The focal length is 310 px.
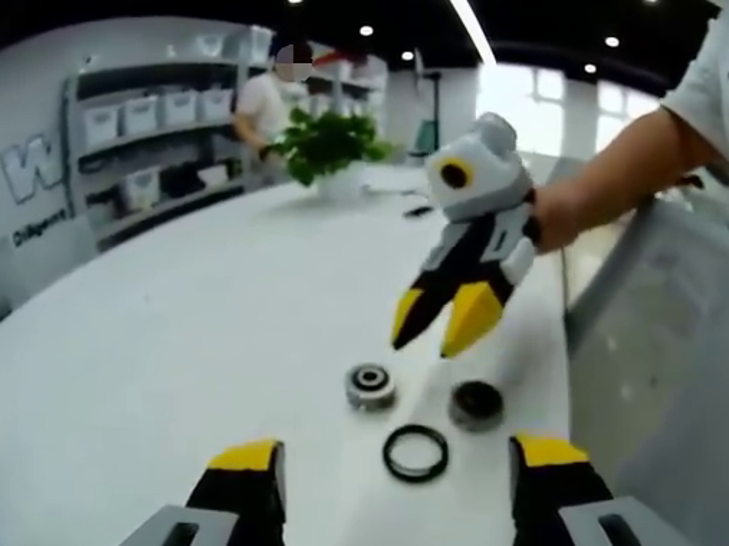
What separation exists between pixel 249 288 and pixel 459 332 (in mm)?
349

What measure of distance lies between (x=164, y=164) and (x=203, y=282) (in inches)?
92.78

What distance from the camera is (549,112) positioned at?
11.045 ft

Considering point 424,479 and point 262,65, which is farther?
point 262,65

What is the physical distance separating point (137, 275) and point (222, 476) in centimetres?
64.0

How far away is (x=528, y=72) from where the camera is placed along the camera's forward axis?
11.117ft

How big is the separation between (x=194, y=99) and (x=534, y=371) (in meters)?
2.515

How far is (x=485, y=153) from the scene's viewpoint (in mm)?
211

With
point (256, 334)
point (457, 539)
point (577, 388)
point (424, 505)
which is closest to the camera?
point (457, 539)

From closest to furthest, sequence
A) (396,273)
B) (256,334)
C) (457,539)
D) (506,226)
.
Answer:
1. (457,539)
2. (506,226)
3. (256,334)
4. (396,273)

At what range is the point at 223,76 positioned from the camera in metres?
2.073

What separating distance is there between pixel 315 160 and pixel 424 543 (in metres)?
0.876

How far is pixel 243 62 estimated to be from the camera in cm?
196.5

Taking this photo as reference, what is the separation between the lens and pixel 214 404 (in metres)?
0.231

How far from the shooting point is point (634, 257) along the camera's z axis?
9.12 inches

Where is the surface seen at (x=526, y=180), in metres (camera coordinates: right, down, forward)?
(0.131, -0.079, 0.218)

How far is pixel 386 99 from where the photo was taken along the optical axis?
4407 mm

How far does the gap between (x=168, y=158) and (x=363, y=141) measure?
218.5cm

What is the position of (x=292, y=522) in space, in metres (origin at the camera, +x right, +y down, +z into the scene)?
(-0.049, 0.151, 0.139)

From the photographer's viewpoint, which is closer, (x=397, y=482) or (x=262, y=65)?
(x=397, y=482)

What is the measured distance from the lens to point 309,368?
273 millimetres

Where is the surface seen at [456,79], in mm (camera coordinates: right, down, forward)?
(1358, -3110, 4006)
